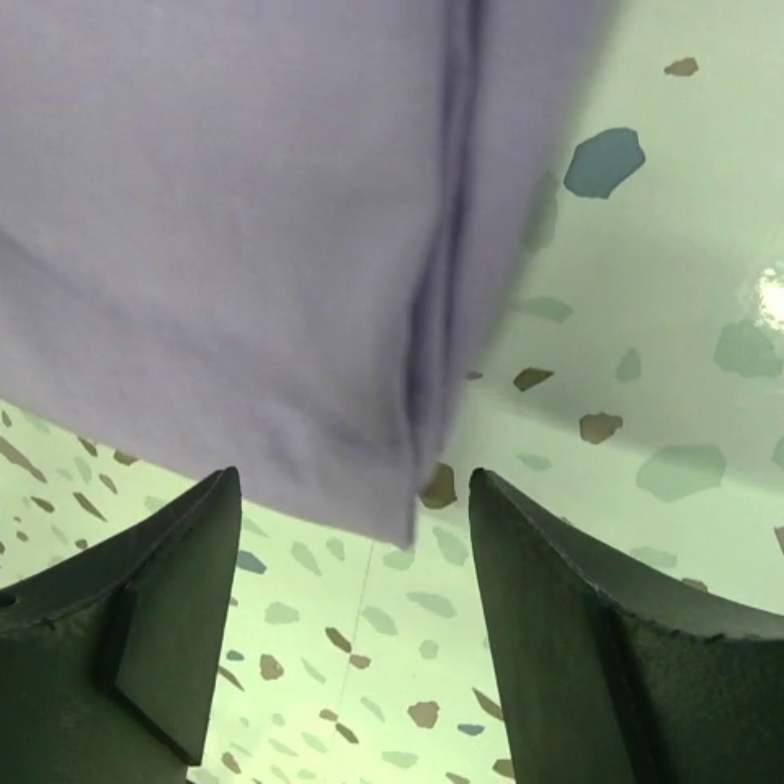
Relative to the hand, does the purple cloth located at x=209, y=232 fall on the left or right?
Should be left.
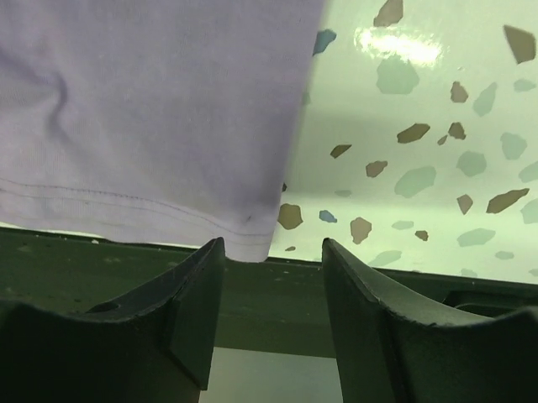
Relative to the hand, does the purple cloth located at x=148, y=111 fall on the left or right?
Should be left.
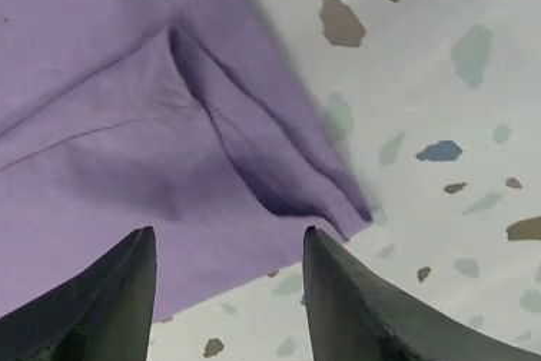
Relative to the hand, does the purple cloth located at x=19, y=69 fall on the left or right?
Should be left.
